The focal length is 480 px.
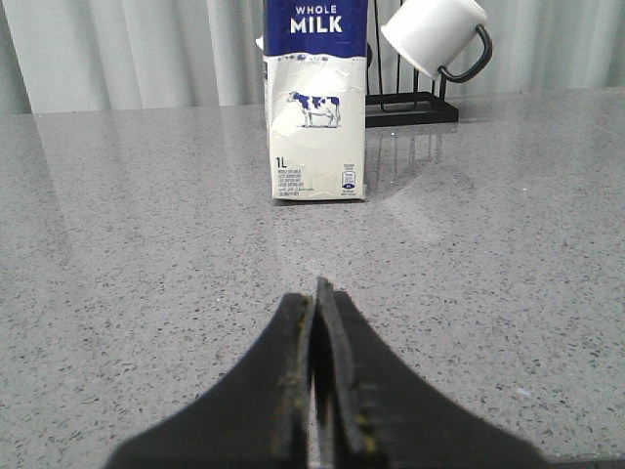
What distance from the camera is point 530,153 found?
47.5 cm

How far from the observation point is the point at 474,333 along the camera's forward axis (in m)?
0.233

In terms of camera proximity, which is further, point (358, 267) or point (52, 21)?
point (52, 21)

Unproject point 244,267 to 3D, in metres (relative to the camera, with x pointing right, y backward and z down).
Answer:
(-0.043, -0.299, 0.034)

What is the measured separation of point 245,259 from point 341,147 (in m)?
0.116

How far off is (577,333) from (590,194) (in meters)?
0.188

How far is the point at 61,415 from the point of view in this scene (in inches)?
7.80

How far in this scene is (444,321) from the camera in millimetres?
242

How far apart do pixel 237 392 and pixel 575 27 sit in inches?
33.69

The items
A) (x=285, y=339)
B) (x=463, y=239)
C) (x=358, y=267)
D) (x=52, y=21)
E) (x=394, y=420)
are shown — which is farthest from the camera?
(x=52, y=21)

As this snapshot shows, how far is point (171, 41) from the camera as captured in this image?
2.327ft

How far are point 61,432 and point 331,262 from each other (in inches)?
6.54

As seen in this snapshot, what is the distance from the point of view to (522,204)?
36.7cm

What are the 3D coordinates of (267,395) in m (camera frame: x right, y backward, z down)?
(-0.007, -0.071, 0.027)

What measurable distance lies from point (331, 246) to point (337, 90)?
11.4 cm

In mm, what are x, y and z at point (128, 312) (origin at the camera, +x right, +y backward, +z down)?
(-100, -261, 54)

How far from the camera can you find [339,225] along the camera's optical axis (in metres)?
0.348

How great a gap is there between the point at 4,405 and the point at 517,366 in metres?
0.222

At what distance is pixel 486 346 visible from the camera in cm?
22.5

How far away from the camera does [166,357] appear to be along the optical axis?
0.227 metres

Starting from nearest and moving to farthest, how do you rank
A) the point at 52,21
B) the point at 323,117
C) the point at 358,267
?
the point at 358,267 → the point at 323,117 → the point at 52,21

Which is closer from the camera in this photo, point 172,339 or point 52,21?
point 172,339

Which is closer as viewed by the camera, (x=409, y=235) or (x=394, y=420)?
(x=394, y=420)
